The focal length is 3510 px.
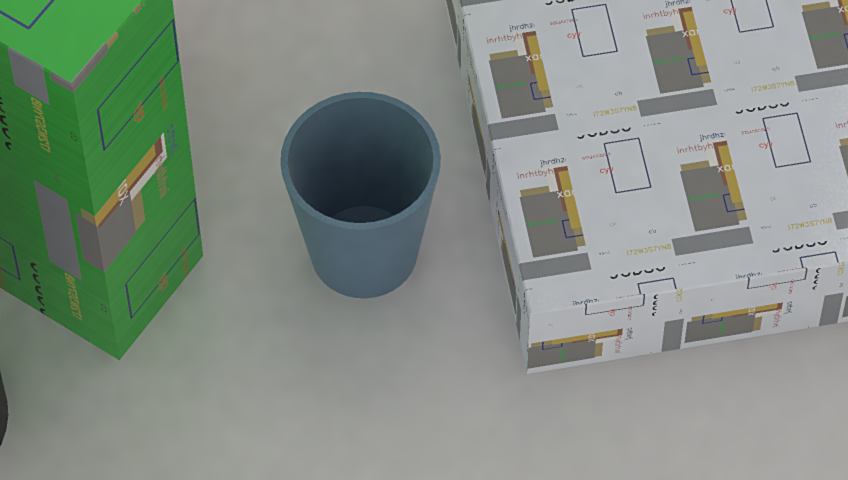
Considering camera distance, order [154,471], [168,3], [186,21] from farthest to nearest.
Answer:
[186,21], [154,471], [168,3]

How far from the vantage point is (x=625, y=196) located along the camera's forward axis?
1446 mm

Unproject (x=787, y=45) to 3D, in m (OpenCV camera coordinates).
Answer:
(0.154, -0.082, 1.483)

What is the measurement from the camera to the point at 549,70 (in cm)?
147.7

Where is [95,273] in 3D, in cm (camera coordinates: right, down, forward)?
(-13.2, 1.3, 140.9)

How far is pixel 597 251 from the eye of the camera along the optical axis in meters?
1.43

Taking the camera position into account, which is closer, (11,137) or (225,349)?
(11,137)

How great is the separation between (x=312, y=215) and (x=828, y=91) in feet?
0.75

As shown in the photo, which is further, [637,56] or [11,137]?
[637,56]

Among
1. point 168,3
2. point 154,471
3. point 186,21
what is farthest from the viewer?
point 186,21

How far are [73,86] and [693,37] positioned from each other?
0.32 metres

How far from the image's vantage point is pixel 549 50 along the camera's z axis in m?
1.48

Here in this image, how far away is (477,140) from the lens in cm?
151.4

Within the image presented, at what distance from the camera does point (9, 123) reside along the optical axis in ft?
4.40

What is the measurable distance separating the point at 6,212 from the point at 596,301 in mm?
241

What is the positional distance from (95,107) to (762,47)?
0.32 metres

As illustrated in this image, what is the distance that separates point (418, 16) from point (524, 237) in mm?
159

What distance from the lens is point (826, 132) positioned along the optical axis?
1461mm

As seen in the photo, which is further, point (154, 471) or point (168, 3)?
point (154, 471)

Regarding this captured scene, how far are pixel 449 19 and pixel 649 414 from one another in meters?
0.21

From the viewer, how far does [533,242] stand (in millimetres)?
1436

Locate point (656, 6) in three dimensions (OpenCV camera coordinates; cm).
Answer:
(9.9, -9.9, 149.2)

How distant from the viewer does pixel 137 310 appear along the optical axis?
1.46 m
